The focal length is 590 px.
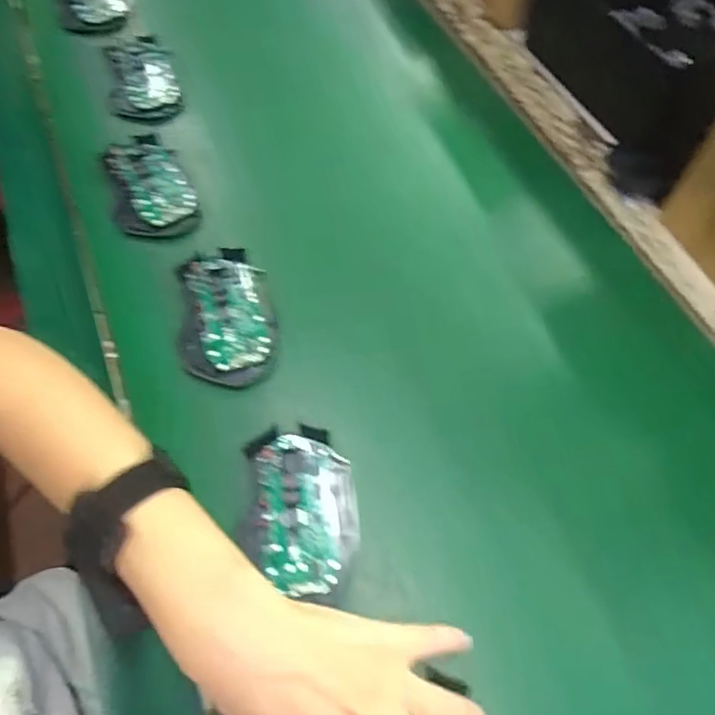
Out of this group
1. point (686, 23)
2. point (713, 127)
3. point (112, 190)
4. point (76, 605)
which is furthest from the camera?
point (686, 23)

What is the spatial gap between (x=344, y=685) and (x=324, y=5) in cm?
129.5

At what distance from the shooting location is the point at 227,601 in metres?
0.267

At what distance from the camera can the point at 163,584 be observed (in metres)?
0.270

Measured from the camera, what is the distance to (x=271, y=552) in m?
0.358

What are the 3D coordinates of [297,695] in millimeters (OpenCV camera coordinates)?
(-27, 148, 257)

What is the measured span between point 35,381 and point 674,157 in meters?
0.495

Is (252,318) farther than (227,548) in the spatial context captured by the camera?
Yes

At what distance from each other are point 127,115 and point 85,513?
45.2 cm

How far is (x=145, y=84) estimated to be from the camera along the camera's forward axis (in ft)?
2.008

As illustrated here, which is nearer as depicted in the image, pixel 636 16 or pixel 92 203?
pixel 92 203

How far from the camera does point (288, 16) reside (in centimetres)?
127.3

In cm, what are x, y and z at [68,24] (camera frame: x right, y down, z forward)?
(-34.1, -39.3, 69.2)

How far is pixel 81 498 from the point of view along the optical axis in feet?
0.951

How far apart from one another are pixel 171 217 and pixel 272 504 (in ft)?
0.907

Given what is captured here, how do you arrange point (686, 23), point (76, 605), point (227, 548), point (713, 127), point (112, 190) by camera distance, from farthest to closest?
point (686, 23)
point (112, 190)
point (76, 605)
point (713, 127)
point (227, 548)

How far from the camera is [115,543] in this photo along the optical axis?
0.927 feet

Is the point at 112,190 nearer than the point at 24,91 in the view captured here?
Yes

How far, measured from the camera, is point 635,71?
26.50 inches

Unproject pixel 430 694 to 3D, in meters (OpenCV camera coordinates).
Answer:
(0.035, 0.159, 0.277)

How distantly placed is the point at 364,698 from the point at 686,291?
371mm

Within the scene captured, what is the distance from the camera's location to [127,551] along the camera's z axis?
279 millimetres

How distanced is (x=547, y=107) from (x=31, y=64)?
1.903 ft
